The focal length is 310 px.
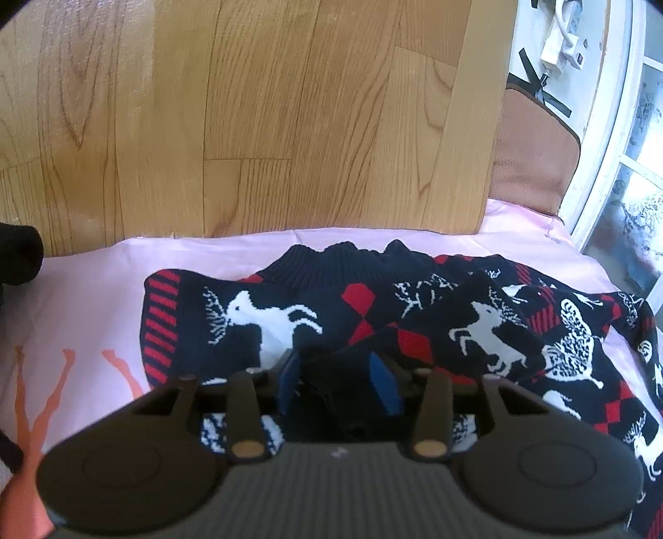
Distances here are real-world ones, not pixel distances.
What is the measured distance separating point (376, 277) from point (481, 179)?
265mm

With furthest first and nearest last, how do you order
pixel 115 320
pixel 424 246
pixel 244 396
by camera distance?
pixel 424 246, pixel 115 320, pixel 244 396

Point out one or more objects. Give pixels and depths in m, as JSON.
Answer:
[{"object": "pink cloth", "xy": [83, 290], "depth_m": 0.181}, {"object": "brown cushion", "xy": [534, 158], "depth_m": 0.399}, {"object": "dark knitted sweater", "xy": [364, 307], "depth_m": 0.194}]

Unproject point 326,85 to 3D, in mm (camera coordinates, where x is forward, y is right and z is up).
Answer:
(244, -11, 186)

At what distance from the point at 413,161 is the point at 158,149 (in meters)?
0.269

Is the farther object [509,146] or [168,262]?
[509,146]

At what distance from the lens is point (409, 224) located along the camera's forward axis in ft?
1.239

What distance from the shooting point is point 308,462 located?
5.5 cm

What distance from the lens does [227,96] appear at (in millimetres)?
216

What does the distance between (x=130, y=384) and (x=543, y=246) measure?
0.543 meters

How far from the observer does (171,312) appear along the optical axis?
0.149 meters

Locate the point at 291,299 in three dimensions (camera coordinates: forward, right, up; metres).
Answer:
(0.187, -0.029, -0.009)

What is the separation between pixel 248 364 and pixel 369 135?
10.13 inches

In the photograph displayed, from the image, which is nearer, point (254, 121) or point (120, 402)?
point (120, 402)

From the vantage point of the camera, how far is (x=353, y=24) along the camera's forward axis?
21.0 cm

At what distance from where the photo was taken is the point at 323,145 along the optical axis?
0.282 m

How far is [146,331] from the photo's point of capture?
0.144 metres

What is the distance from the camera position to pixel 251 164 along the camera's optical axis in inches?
10.43
